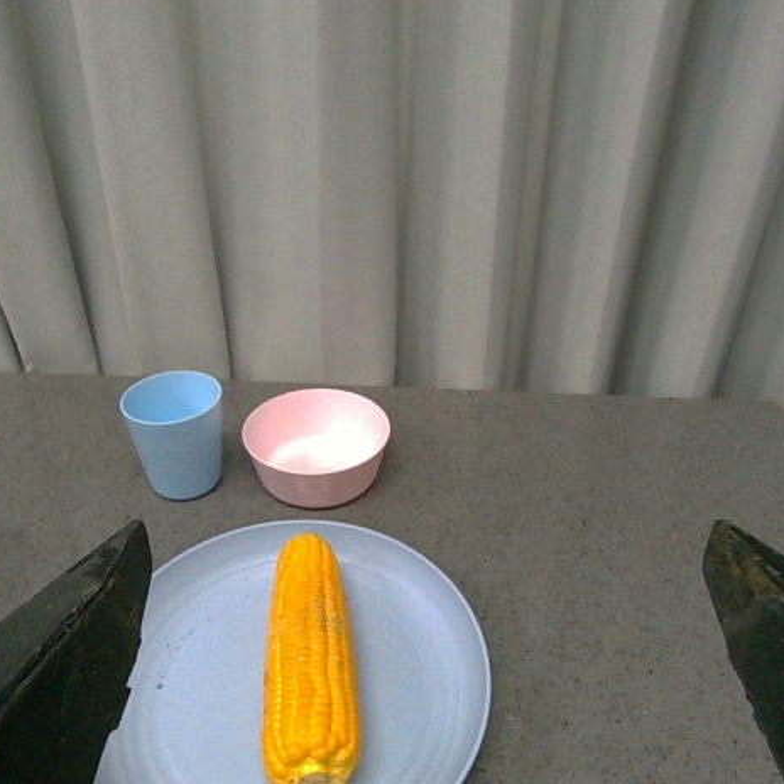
Could you work out the full three-part move from my fingertips to the corn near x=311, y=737, in inches? Answer: I'd say 1.2 in to the left, 9.1 in down and 4.5 in forward.
